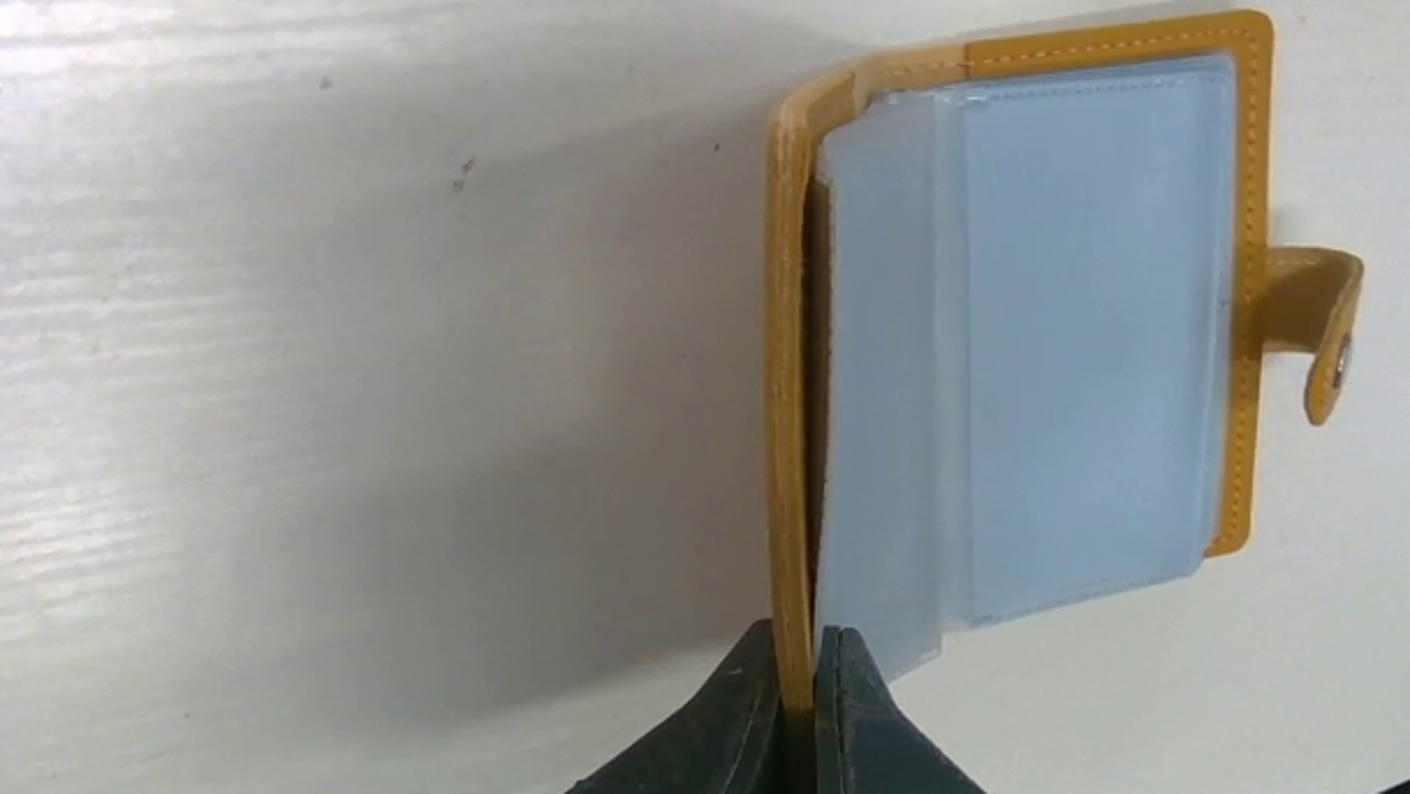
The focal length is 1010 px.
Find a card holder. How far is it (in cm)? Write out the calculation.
Pixel: (1026, 276)
Edge pixels: (1020, 39), (1085, 597)
Size in the image = √((1085 - 1020)² + (597 - 39)²) = 562 px
Real size ≈ 10.4 cm
Distance from the camera = focal length · real size / size in the image = 1010 · 10.4 / 562 = 18.7 cm
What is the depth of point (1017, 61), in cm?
16.3
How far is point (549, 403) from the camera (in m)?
0.15
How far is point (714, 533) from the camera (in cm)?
17.4
